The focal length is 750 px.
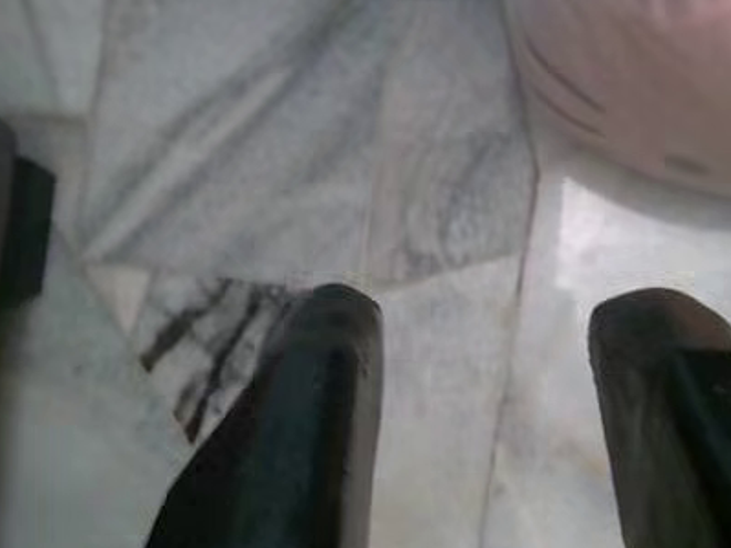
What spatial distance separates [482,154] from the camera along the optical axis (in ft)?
2.069

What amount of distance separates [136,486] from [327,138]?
1.227 ft

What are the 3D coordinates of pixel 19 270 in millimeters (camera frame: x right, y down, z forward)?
(-317, -4, 711)

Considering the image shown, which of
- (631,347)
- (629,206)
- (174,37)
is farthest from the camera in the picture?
(174,37)

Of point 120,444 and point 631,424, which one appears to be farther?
point 120,444

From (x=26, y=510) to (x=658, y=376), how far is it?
2.686ft

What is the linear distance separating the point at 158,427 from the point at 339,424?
2.251ft

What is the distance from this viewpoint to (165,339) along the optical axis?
0.714 m

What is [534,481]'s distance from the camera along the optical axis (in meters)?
0.613

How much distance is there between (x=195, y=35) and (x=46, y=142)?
184 millimetres

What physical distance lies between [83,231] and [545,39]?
49.9 cm

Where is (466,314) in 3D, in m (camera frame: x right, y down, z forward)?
(0.086, 0.034, 0.632)

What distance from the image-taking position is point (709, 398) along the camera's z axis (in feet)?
0.216

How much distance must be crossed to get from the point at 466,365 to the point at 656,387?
1.853ft

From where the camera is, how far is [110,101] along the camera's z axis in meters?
0.734

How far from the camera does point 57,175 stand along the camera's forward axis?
29.46 inches

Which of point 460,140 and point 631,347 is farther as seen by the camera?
point 460,140

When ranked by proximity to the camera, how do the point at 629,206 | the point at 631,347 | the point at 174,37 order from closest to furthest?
the point at 631,347, the point at 629,206, the point at 174,37

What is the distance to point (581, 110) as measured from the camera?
0.475m

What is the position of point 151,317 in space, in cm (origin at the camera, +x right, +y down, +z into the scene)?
(-20.0, 4.1, 71.8)

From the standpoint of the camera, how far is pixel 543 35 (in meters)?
0.426

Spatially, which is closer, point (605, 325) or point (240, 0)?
point (605, 325)

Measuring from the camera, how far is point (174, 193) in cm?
71.2
